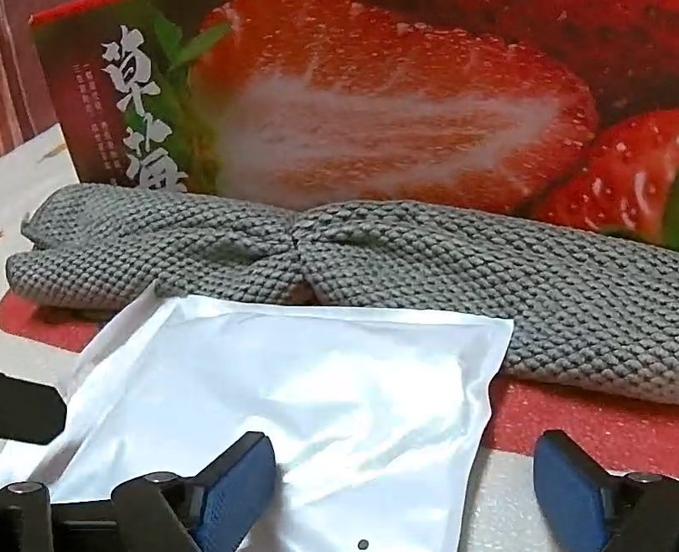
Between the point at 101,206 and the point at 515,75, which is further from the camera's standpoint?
the point at 101,206

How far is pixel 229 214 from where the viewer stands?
247 millimetres

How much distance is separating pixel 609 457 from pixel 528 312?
0.052 meters

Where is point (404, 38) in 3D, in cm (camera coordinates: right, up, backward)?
(2.0, 7.8, -19.5)

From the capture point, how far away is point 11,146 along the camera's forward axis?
0.557 meters

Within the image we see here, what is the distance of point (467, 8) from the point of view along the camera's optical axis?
7.13 inches

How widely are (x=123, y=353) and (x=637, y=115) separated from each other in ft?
0.643

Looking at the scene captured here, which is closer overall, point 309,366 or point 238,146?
point 309,366

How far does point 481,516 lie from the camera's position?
0.142 meters

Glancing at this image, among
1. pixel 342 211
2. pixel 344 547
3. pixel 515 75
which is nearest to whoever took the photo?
pixel 344 547

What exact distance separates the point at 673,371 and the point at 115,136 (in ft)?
0.807

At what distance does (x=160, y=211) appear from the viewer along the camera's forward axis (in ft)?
0.837

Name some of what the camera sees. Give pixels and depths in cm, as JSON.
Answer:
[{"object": "white pouch", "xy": [299, 413], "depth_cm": 16.1}]

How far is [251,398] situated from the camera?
170 mm

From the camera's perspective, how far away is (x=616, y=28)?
0.542 ft

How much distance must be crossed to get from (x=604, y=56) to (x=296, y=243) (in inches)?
5.02

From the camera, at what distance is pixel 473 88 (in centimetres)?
19.6

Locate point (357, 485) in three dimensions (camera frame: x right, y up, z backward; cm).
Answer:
(0.4, -4.9, -14.2)
